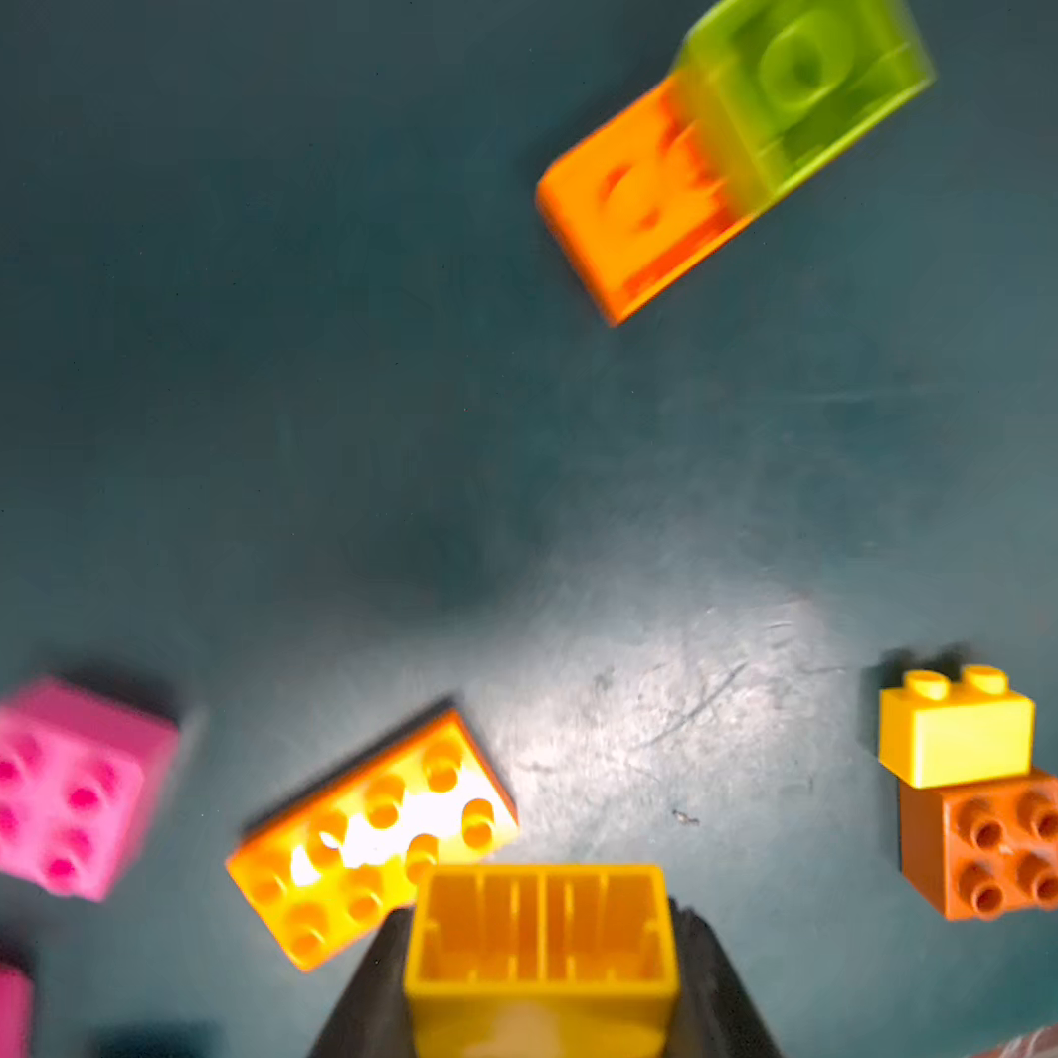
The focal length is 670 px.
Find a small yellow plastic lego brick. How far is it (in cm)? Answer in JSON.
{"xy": [543, 959], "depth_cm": 8.3}
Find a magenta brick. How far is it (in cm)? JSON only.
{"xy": [66, 773], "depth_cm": 14.4}
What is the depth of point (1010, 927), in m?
0.189
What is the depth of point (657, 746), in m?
0.172
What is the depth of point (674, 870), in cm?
17.8
